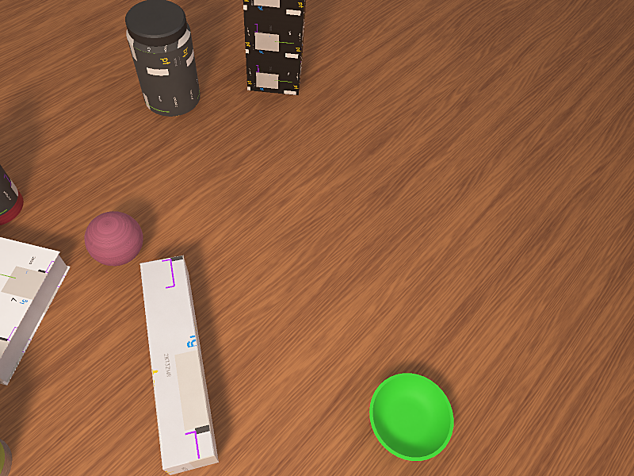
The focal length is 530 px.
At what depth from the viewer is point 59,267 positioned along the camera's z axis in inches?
21.18

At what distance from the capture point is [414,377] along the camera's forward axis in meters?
0.503

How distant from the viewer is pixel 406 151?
26.54 inches

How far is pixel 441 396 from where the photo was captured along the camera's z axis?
19.52 inches

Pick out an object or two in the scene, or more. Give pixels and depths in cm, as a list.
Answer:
- ball [113, 238]: 51.9 cm
- box [177, 367]: 47.2 cm
- bowl [411, 416]: 50.1 cm
- jar [163, 56]: 58.6 cm

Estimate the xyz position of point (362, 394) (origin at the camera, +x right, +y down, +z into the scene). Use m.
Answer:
(0.044, 0.152, 0.512)

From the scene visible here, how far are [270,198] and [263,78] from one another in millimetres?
175

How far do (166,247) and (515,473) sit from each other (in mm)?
415

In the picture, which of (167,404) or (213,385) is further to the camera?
(213,385)

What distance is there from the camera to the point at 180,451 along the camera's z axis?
437 millimetres

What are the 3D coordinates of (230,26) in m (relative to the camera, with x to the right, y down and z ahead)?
(-0.127, -0.309, 0.769)

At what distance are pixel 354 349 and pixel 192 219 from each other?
0.763ft

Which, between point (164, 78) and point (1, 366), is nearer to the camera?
point (1, 366)

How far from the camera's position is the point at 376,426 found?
481 millimetres

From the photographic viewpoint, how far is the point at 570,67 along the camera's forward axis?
0.781 meters

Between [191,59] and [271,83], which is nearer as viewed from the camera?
[191,59]

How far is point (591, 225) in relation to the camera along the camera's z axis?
0.637m

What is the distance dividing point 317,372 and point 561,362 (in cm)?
25.4
